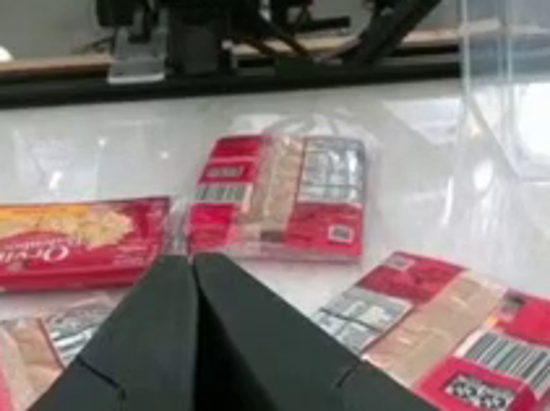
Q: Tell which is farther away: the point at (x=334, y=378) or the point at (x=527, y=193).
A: the point at (x=527, y=193)
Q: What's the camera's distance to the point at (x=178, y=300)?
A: 9.0 centimetres
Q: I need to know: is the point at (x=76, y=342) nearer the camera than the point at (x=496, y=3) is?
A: yes
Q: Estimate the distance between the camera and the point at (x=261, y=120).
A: 67.8 centimetres
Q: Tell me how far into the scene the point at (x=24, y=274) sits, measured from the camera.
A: 43.8 centimetres
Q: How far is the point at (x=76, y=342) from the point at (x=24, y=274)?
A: 7.4 centimetres
